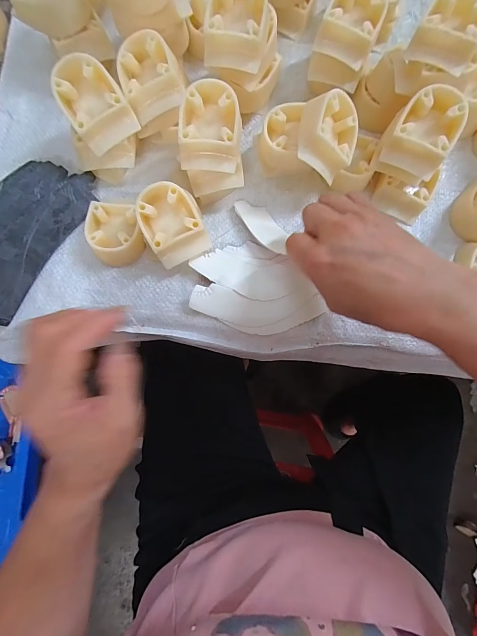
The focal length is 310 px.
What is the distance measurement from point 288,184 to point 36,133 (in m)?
0.244

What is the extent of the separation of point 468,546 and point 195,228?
1.232 m

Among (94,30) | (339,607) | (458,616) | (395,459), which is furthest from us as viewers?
(458,616)

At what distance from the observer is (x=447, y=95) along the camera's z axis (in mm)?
238

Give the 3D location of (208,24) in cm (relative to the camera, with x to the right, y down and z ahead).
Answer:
(-2.2, -22.2, 23.8)

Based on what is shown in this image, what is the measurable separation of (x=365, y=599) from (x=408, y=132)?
35.1 centimetres

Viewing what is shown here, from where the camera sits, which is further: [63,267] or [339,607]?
[63,267]

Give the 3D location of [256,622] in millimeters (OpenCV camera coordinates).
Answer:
(11, 186, 192)

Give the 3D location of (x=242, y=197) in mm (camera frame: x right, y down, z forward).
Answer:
(4, -113, 295)

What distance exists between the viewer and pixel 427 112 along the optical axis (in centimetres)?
24.9

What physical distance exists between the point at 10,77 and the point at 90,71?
0.133 m

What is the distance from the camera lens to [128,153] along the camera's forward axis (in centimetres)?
27.4

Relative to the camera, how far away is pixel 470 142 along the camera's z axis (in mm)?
305

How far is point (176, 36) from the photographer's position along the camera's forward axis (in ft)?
0.919

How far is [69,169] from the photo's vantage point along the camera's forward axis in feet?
0.966

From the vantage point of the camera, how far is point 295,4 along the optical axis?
0.306 metres

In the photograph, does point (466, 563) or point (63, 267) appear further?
point (466, 563)

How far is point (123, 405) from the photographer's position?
0.195 metres

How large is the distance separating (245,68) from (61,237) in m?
0.210

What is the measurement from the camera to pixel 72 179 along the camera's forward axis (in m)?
0.278

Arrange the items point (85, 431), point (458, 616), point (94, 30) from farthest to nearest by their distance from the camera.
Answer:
point (458, 616)
point (94, 30)
point (85, 431)

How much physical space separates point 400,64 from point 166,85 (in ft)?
0.632
